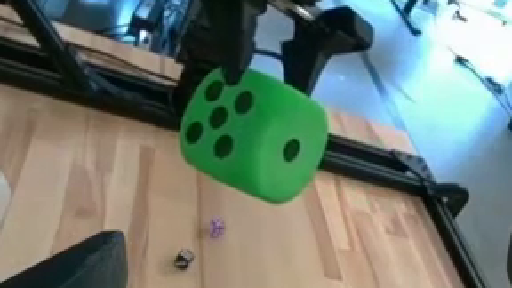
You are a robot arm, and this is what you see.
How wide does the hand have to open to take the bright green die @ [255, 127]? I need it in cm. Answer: 10.1
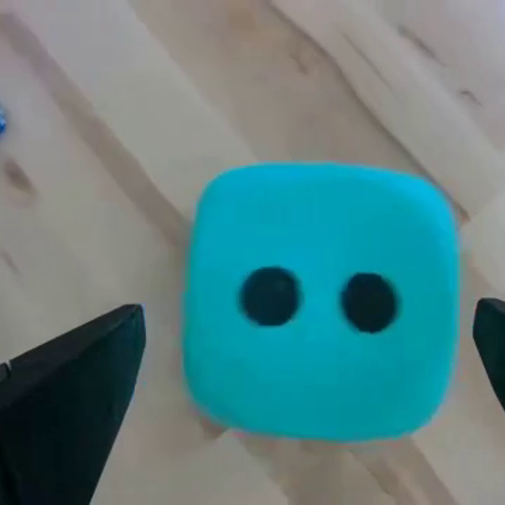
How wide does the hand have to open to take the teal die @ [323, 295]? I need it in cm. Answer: 7.7
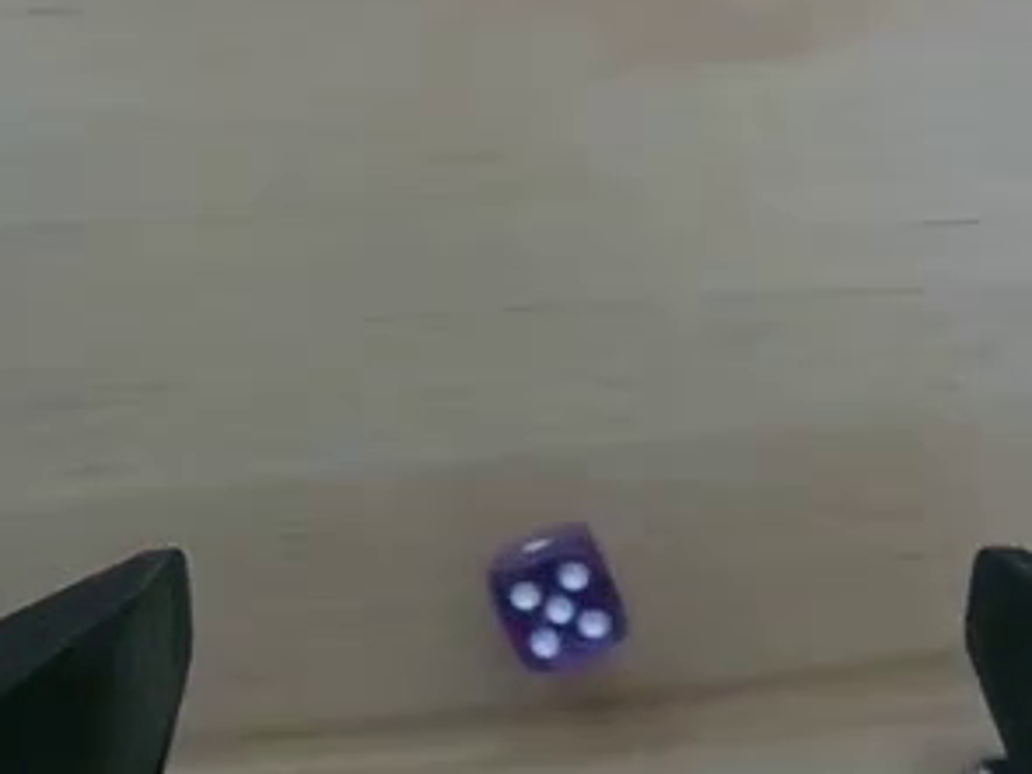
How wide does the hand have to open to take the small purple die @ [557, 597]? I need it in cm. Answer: 1.4
